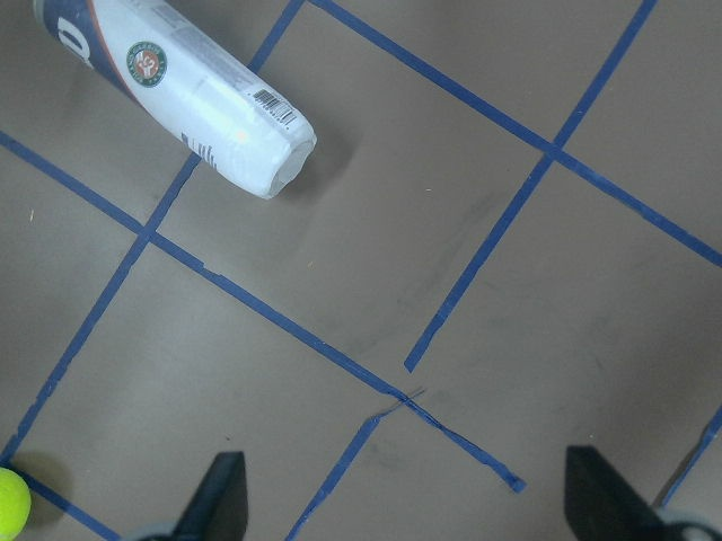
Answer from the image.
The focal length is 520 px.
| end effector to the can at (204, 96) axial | 8.7 in |
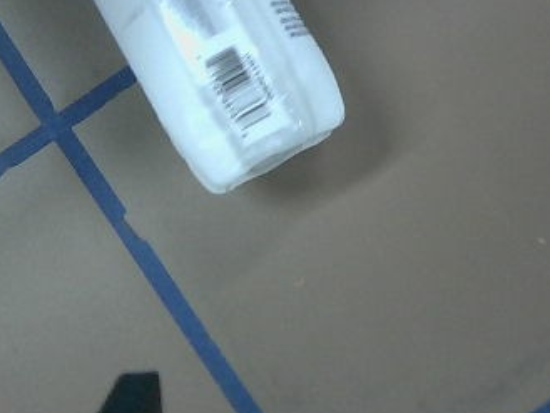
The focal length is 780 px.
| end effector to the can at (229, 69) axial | 6.0 in |
